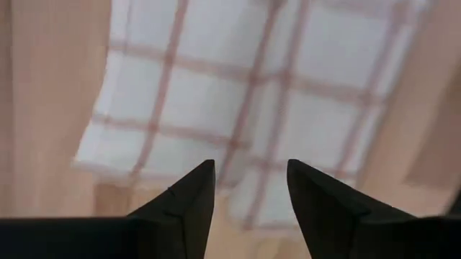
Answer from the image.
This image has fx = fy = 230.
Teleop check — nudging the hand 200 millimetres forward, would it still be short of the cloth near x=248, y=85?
no

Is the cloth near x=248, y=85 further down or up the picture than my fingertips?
up

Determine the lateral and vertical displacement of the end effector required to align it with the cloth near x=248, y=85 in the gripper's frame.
3 millimetres right, 26 millimetres up

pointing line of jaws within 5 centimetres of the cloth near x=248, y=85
yes

